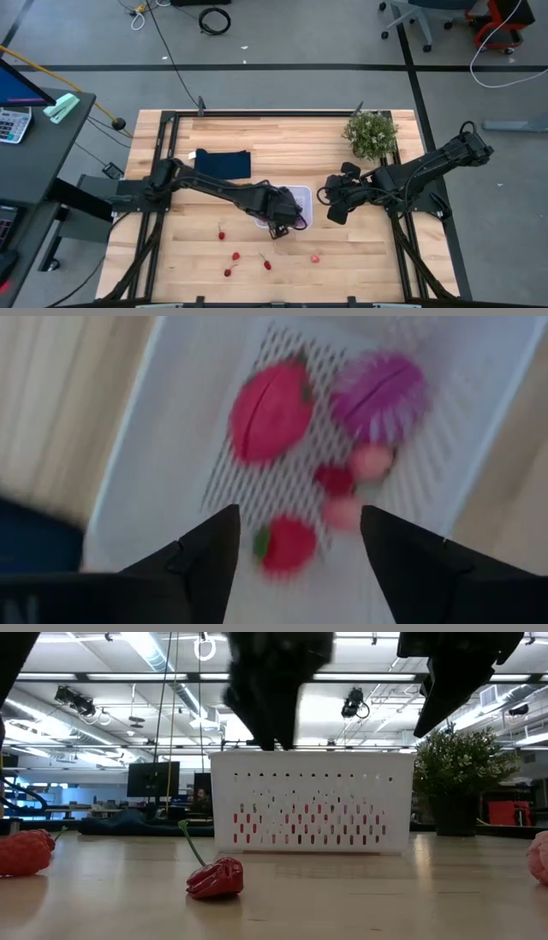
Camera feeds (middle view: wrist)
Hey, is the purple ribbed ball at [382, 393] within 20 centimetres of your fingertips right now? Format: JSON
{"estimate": true}

